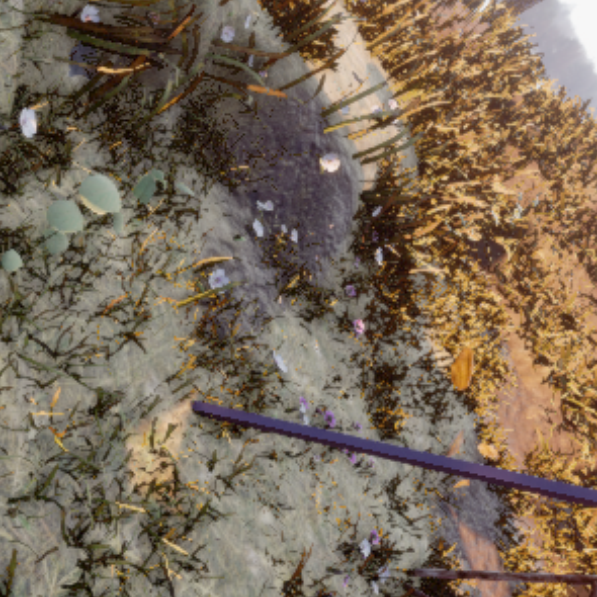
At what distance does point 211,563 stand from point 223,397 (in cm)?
147

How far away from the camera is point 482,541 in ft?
34.9

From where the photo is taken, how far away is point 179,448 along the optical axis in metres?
5.90

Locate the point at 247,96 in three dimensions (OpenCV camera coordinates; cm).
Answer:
(-68, -273, 834)

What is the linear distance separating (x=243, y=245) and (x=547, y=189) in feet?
41.6

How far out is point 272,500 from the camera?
679cm

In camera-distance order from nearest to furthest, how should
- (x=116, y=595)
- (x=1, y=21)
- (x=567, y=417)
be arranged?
(x=1, y=21), (x=116, y=595), (x=567, y=417)

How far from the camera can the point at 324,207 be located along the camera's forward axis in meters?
9.21

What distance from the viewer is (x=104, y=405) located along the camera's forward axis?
526 centimetres

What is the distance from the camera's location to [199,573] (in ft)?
17.2

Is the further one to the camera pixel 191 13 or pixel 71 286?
pixel 191 13

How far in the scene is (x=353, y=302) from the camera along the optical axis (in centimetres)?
939

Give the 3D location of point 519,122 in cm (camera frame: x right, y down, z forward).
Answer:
(608, -501, 1824)

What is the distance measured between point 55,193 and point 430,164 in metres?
9.25

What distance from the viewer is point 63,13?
5743mm

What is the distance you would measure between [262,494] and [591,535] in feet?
31.1

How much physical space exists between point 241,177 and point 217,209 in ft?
3.28

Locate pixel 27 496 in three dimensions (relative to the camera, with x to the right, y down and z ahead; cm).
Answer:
(-174, 123, 427)

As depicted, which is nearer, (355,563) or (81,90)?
(81,90)

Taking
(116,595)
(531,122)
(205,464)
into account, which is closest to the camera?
(116,595)

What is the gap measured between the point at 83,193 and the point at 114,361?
215 cm

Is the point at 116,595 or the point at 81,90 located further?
the point at 81,90

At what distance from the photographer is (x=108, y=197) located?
3.90m
